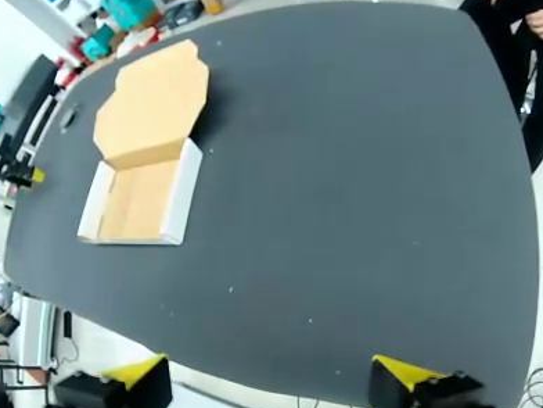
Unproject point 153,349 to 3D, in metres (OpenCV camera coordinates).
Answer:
(-0.159, 0.188, 0.327)

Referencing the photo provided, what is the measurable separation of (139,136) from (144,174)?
6.5cm

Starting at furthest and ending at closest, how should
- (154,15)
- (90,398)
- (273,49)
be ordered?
(154,15), (273,49), (90,398)

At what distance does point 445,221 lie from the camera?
0.28m

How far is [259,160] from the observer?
0.39m

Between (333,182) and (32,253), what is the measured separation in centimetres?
68.8

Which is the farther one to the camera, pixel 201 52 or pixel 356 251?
pixel 201 52

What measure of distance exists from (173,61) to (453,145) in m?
0.43

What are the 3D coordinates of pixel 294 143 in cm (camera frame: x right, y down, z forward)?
(3.0, -8.0, 37.9)

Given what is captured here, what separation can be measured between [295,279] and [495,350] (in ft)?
0.79

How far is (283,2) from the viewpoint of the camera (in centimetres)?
194.1

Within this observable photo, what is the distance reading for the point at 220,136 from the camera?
42.7 cm

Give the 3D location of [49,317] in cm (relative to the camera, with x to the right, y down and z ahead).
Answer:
(-136.9, 62.7, 128.9)

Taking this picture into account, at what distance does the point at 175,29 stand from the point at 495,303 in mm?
2932

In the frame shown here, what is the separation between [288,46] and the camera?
47.5 centimetres

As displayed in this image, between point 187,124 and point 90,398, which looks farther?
point 187,124

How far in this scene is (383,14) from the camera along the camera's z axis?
1.478 feet

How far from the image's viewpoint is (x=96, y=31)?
2.15 m

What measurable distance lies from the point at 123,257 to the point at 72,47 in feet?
12.32

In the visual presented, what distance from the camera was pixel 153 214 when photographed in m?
0.41

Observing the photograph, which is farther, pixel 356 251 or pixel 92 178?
pixel 92 178

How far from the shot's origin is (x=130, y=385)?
0.205 ft

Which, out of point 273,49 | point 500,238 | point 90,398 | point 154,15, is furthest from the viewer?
point 154,15
